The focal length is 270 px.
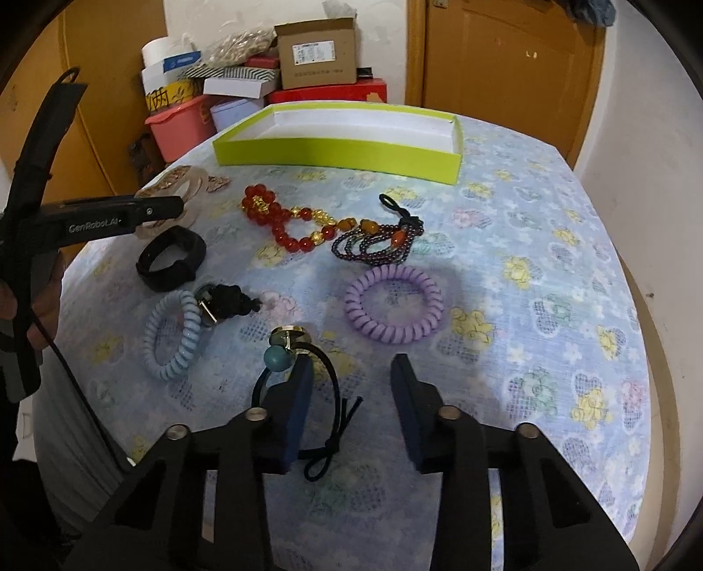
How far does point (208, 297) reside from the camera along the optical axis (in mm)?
143

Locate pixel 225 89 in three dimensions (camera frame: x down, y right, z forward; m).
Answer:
(-0.637, -0.387, 0.591)

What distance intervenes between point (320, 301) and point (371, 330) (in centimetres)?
3.6

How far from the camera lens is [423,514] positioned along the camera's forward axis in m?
0.085

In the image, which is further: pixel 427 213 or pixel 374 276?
pixel 427 213

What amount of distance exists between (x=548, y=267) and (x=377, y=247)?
13.3 centimetres

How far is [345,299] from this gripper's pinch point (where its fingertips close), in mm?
39

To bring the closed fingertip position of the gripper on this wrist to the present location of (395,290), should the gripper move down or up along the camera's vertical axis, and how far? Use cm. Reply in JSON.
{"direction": "up", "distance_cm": 3.9}

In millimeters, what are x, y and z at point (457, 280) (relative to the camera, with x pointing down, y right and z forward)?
(-9, 66, 159)

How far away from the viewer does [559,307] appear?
143 millimetres

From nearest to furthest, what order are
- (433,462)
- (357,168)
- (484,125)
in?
(433,462), (357,168), (484,125)

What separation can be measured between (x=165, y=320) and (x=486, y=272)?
0.214 metres

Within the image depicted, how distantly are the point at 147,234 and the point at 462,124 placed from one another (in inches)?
17.85

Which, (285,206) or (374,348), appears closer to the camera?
(374,348)

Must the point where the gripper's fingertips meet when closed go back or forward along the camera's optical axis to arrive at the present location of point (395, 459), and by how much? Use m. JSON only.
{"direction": "back", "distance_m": 0.027}

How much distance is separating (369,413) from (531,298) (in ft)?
0.413

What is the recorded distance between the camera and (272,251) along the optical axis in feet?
0.589

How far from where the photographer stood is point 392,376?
4.37 inches

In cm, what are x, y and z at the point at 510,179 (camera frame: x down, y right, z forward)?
(-12.8, 17.7, 24.1)

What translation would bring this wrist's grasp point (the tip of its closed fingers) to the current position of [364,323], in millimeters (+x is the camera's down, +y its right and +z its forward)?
(-22, 6, 9)

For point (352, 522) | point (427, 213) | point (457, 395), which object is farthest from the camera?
point (427, 213)

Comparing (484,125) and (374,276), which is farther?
(484,125)

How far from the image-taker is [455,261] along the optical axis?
16.9 centimetres

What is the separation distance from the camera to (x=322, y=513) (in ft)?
0.285

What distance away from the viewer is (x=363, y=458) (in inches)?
4.04

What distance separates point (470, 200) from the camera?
0.694 feet

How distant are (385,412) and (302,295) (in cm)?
8.1
